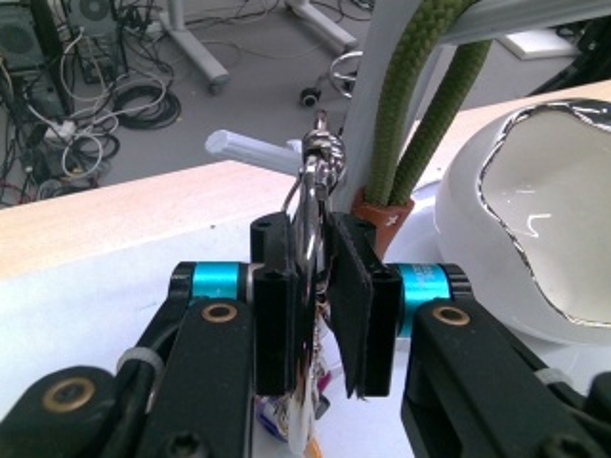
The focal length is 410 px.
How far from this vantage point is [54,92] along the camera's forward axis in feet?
3.896

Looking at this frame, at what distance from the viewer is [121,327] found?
233 mm

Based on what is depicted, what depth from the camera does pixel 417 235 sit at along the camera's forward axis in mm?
292

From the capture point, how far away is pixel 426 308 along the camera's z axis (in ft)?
0.245

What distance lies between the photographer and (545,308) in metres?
0.200

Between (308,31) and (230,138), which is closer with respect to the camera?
(230,138)

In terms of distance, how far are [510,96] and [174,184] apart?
1753mm

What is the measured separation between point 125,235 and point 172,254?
49 millimetres

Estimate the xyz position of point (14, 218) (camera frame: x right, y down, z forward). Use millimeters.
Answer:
(-217, -8, 288)

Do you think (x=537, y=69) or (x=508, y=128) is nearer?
(x=508, y=128)

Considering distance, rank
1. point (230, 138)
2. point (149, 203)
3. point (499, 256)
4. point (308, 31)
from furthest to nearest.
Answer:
1. point (308, 31)
2. point (149, 203)
3. point (499, 256)
4. point (230, 138)

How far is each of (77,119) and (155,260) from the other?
121.6 cm

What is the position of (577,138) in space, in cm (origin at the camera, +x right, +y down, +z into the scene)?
(15.1, -5.1, 24.4)

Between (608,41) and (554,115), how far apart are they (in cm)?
130.7

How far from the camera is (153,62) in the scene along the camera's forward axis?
1.508 meters

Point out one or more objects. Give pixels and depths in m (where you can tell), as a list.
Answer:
- metal key ring [314,197]
- white peg [247,151]: 0.109 m

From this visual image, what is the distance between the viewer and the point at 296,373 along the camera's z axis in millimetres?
86

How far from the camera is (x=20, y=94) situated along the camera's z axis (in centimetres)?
113.7
